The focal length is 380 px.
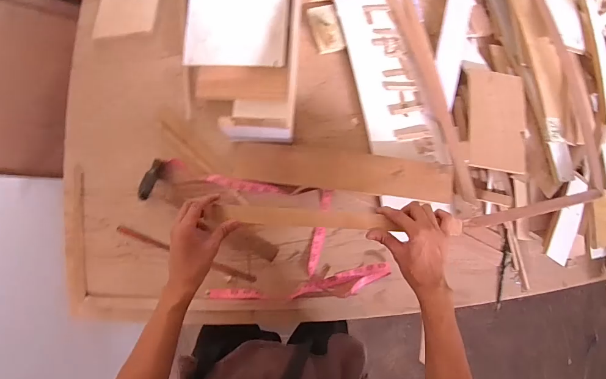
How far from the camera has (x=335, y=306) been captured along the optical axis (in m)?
0.686

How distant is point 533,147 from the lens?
0.663m

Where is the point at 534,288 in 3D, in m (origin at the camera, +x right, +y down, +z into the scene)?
(0.525, 0.210, 0.704)

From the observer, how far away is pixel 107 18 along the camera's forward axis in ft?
2.485

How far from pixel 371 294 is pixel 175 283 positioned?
14.80 inches

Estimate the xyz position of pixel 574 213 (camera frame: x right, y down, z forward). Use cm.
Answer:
(59.1, 4.3, 65.4)

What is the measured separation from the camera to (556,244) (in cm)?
63.8

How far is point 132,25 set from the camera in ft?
2.478

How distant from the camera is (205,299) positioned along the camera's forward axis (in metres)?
0.708

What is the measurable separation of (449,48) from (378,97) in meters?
0.203

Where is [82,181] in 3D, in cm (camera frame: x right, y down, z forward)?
(-48.0, -2.2, 72.0)

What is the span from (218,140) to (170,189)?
0.138 metres

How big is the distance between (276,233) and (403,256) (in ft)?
0.890

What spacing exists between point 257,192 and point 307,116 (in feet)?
0.580

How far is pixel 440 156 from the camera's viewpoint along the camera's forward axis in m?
0.702

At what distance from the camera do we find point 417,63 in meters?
0.714

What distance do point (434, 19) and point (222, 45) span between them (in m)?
0.477

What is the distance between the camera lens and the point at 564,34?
607mm
